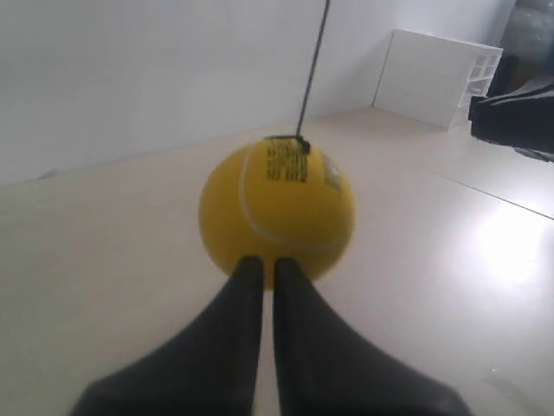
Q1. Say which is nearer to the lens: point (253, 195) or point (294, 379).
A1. Point (294, 379)

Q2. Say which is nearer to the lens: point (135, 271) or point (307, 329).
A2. Point (307, 329)

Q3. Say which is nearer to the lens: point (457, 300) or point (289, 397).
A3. Point (289, 397)

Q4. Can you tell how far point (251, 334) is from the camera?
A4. 8 cm

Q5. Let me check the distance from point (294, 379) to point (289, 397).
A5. 1 cm

